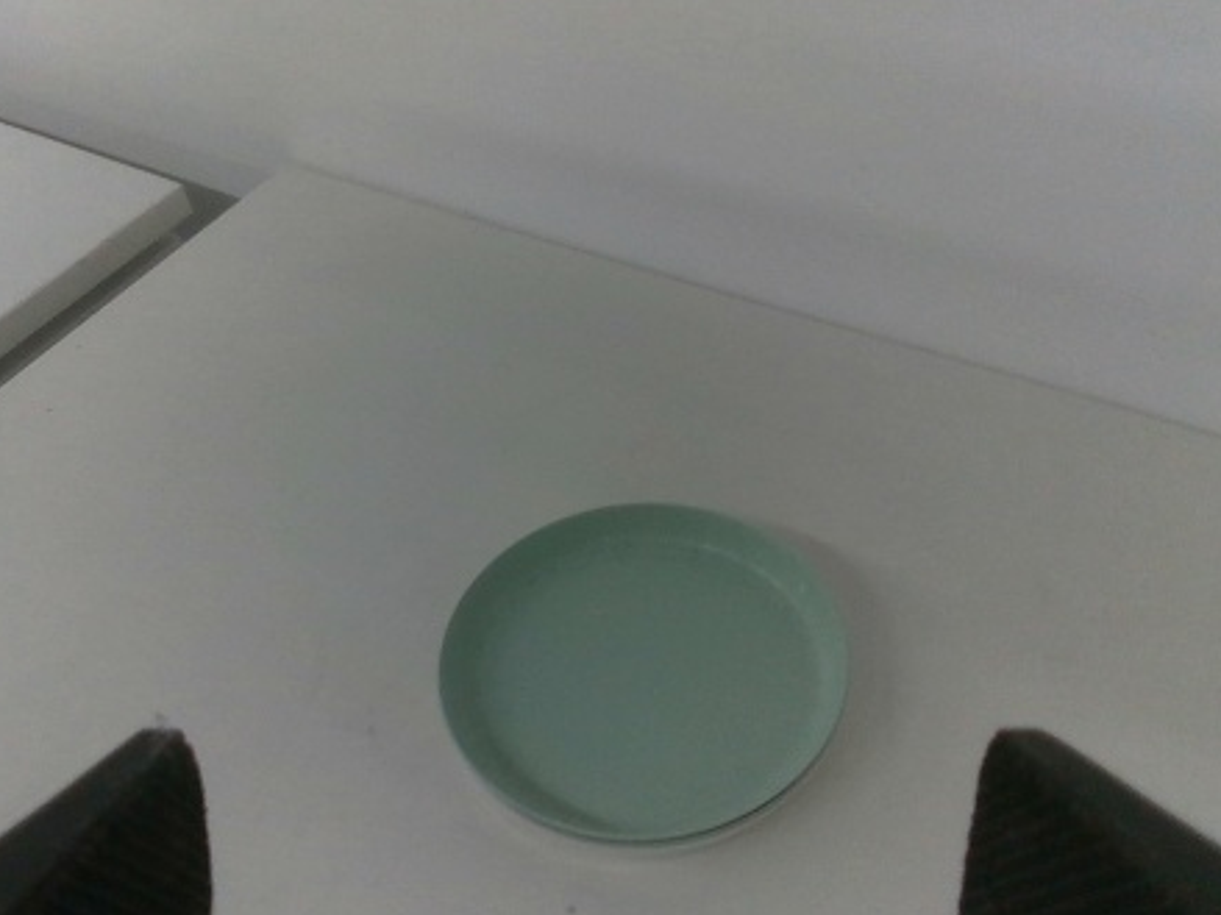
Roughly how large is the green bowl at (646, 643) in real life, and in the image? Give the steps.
True size ≈ 18.3 cm
Edge pixels: (440, 673), (844, 673)
Apparent size = 844 − 440 = 404 px
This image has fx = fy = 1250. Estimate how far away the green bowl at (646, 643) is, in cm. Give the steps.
Depth = focal length × true size ÷ apparent size = 1250 × 18.3 ÷ 404 = 56.6 cm
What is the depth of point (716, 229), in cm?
75.3
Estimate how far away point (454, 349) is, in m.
0.777
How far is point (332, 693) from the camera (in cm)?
60.7
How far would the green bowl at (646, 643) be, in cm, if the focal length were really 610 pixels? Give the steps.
Depth = focal length × true size ÷ apparent size = 610 × 18.3 ÷ 404 = 27.6 cm
